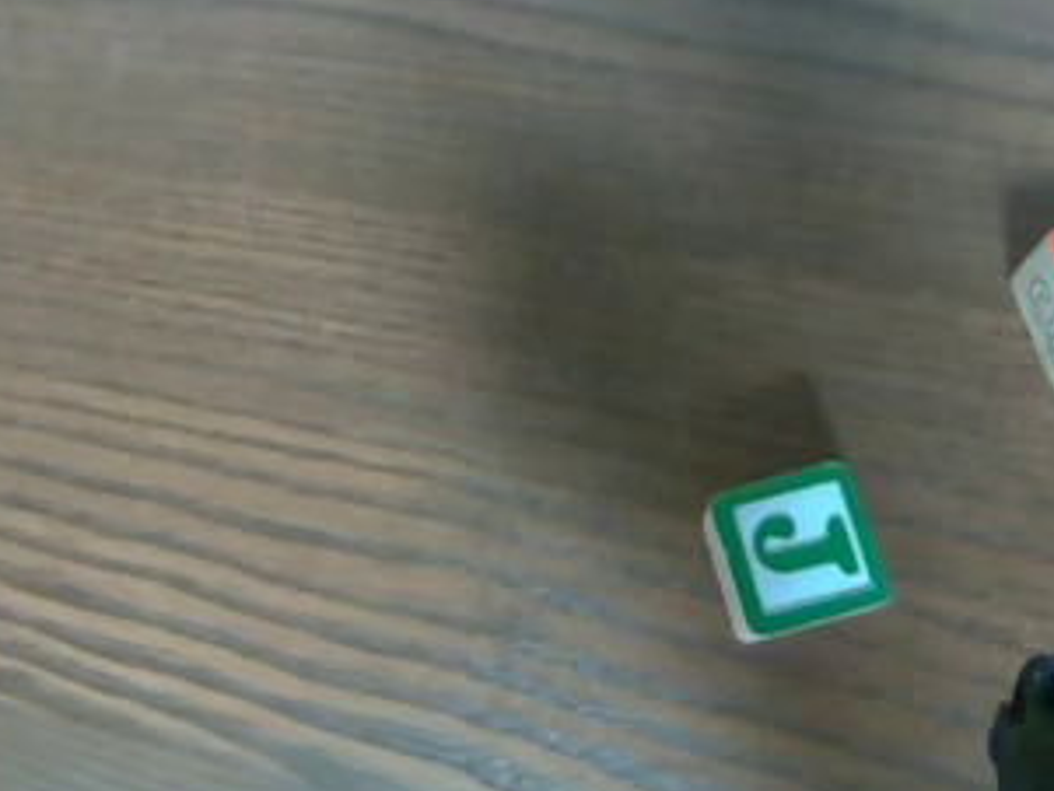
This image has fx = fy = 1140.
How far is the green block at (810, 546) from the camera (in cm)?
23.2
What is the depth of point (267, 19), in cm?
32.7
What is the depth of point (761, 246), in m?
0.285
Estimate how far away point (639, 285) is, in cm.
28.6
